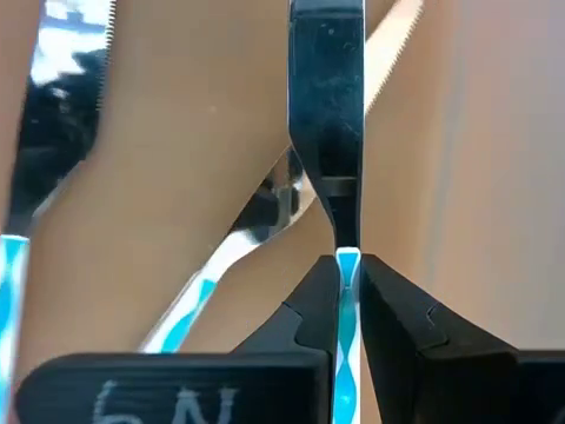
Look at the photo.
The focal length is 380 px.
From the tips of the fingers, how far is it to the blue-handled knife near [327, 87]? Reply in plain English.
My estimate: 2.0 inches.
